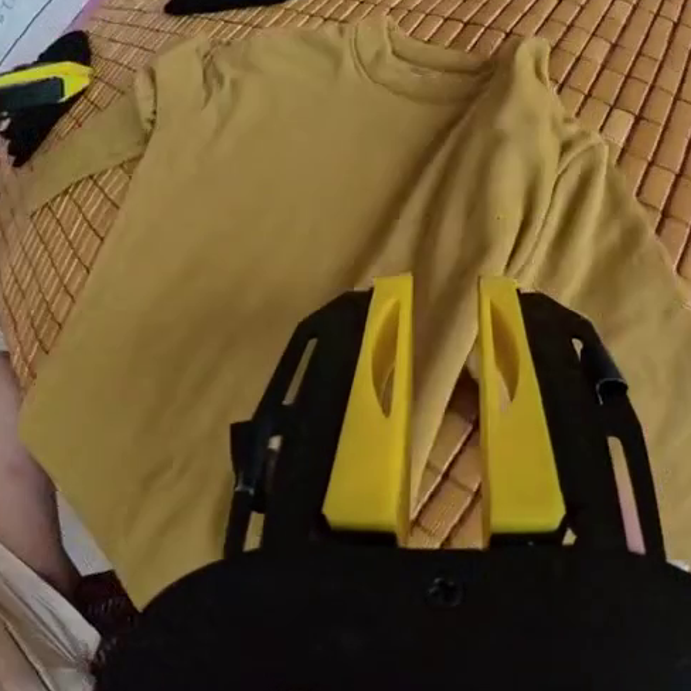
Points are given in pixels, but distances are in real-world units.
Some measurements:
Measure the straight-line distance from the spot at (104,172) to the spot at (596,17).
59.6 cm
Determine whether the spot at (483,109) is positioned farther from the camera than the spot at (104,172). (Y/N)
N
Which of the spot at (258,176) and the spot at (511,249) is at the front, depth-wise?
The spot at (511,249)
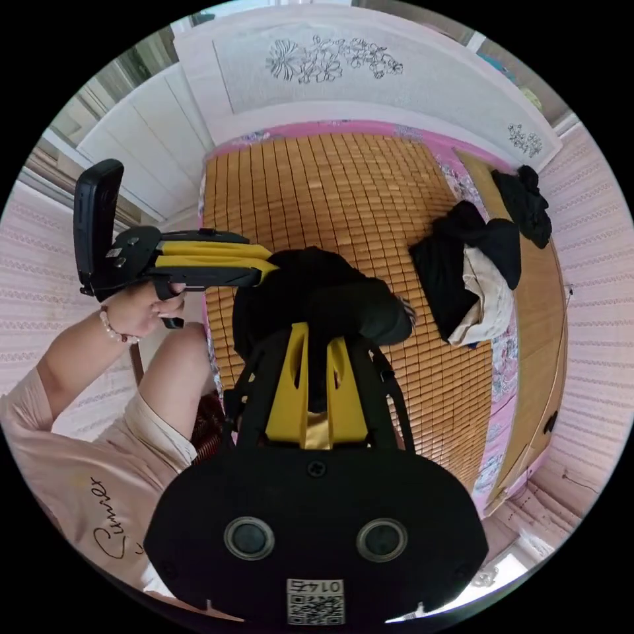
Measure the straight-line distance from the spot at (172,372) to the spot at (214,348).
13.2 cm
